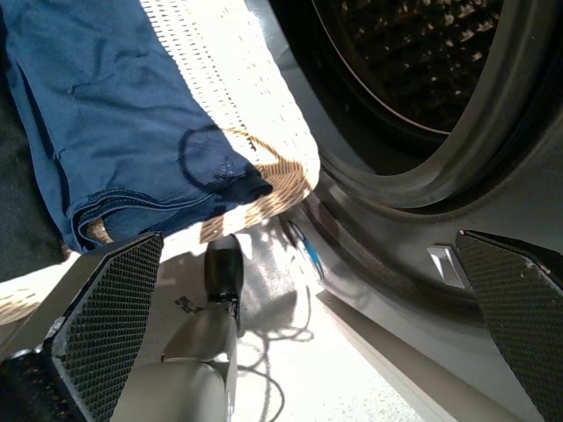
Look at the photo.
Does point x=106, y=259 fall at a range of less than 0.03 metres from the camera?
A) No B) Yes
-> A
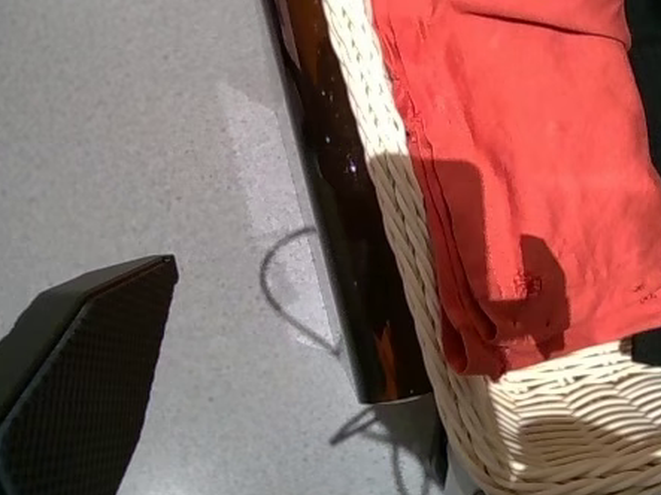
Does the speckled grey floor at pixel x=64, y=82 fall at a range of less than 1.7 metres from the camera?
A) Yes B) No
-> A
